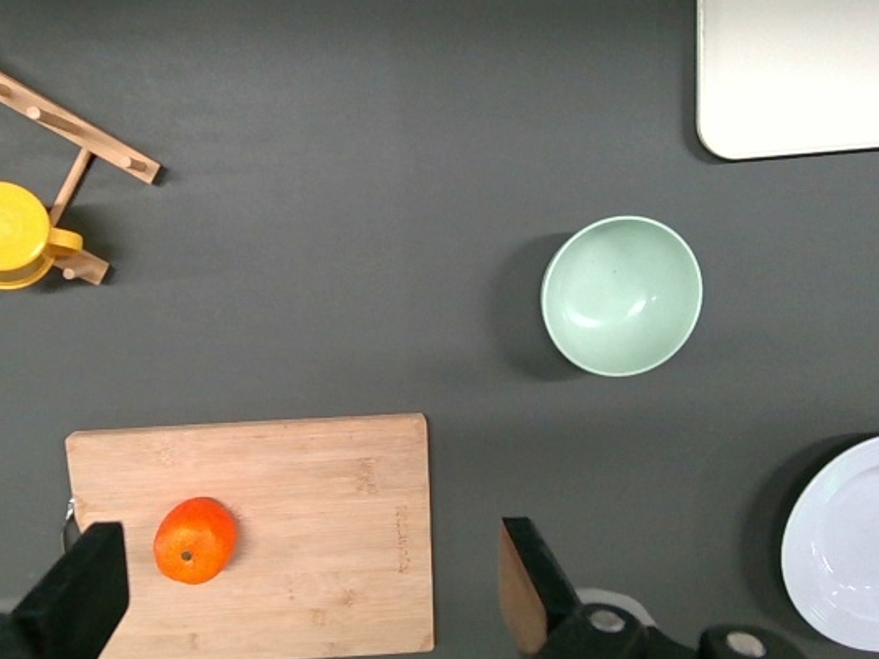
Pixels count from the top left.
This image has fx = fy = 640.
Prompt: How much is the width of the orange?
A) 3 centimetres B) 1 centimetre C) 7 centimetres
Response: C

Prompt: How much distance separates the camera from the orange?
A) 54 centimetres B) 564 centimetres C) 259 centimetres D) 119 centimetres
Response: A

